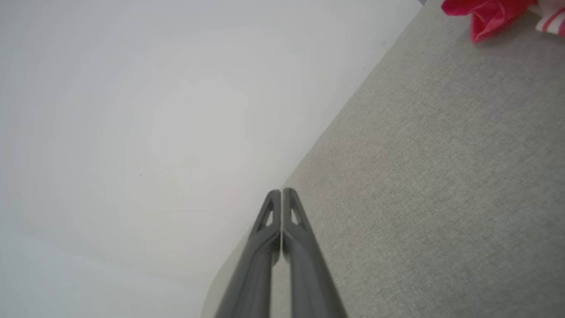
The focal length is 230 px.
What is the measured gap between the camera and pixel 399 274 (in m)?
0.178

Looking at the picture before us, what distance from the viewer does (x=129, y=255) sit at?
82.4cm

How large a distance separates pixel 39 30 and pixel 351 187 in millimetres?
665

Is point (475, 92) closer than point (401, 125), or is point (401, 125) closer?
point (475, 92)

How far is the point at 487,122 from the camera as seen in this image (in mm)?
169

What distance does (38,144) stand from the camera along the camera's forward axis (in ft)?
1.793

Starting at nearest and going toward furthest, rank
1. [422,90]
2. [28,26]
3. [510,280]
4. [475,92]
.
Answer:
[510,280], [475,92], [422,90], [28,26]

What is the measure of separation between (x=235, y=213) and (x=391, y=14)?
2.299 ft

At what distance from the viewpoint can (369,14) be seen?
494 mm

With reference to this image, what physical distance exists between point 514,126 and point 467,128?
0.099 ft

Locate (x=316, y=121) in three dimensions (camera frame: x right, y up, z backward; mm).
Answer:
(92, 102, -623)

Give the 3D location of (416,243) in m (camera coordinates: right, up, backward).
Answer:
(0.104, -0.066, -0.177)

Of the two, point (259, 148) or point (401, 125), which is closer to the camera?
point (401, 125)

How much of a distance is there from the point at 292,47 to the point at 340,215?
1.376 ft

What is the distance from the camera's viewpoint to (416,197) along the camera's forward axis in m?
0.193

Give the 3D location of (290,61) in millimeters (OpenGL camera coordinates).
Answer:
(19, 234, -540)

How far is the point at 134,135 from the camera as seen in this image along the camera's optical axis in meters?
0.578

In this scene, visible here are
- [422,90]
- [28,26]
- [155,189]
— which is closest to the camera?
[422,90]

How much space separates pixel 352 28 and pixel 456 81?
0.373m

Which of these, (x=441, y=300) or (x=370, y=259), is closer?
(x=441, y=300)

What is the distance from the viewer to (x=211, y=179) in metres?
0.688

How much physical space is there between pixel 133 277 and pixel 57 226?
0.351 meters

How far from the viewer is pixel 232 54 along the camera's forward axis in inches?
20.29
